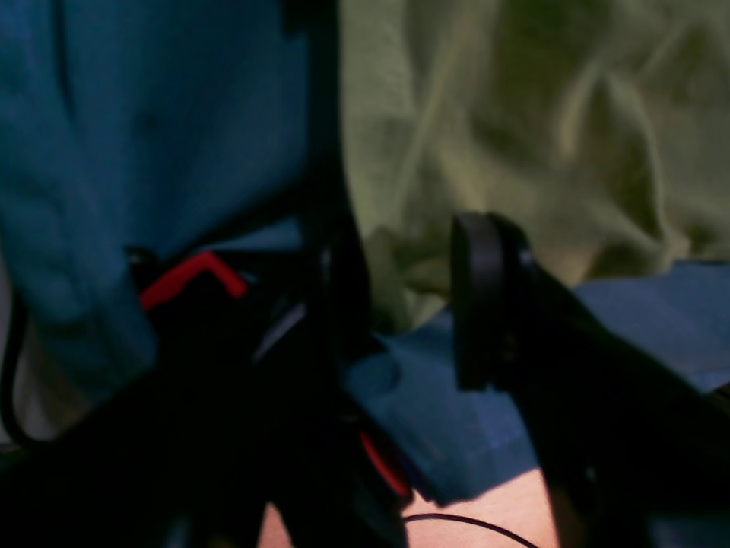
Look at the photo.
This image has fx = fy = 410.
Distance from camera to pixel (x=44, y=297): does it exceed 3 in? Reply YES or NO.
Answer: YES
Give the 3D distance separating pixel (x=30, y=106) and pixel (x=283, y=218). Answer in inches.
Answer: Straight line: 2.2 in.
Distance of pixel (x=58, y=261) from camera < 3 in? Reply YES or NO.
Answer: NO
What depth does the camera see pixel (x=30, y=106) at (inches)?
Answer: 3.9 in, roughly.
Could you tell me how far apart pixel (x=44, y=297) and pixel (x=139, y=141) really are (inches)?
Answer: Approximately 1.6 in.
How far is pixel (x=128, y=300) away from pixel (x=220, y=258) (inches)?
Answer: I get 0.9 in.
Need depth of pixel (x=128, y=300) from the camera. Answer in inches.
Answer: That's 4.1 in.
